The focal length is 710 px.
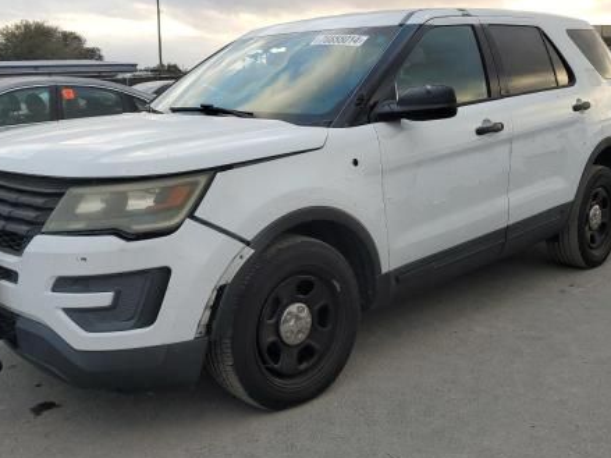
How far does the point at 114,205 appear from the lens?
8.55 ft

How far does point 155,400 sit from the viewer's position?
3309 mm

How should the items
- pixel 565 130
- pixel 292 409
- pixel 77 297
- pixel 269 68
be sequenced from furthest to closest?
1. pixel 565 130
2. pixel 269 68
3. pixel 292 409
4. pixel 77 297

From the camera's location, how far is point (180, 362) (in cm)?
275

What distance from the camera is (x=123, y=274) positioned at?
2.59 m

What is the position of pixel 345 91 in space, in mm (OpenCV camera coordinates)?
(194, -666, 3425)

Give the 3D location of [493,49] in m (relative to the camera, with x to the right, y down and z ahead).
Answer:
(1.11, -1.06, 4.24)

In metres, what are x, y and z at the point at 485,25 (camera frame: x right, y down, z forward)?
(1.06, -1.21, 4.25)

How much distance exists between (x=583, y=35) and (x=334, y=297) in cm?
315

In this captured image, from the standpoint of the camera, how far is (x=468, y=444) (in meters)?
2.94

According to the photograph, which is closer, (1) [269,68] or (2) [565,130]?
(1) [269,68]

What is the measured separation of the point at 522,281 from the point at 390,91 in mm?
2164

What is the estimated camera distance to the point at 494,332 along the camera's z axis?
414 cm

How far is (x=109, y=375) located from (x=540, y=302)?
2.98 meters

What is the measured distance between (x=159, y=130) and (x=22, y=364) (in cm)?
153

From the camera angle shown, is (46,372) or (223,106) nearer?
(46,372)

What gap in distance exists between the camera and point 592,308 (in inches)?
178

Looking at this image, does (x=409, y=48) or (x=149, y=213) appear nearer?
(x=149, y=213)

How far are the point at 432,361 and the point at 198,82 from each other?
213 centimetres

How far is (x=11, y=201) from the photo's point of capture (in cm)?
282

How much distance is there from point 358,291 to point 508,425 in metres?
0.88

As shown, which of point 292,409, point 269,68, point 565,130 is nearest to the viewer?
point 292,409

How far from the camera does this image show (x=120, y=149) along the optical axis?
8.95ft
